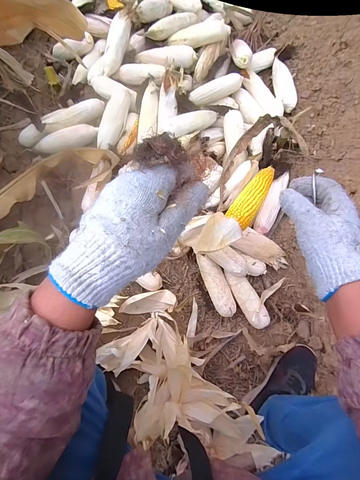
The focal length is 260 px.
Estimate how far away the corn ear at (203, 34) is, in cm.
82.9
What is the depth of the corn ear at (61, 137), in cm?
82.3
